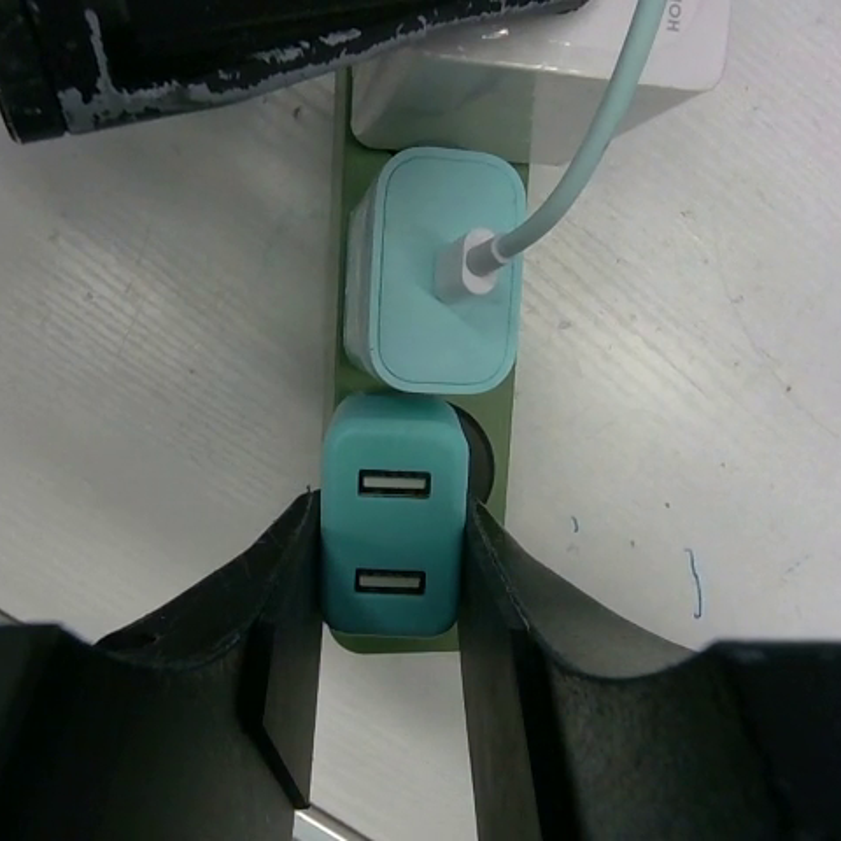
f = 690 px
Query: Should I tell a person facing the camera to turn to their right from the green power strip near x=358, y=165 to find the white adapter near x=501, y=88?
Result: no
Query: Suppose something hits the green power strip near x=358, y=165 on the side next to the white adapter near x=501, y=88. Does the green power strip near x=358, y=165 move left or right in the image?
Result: left
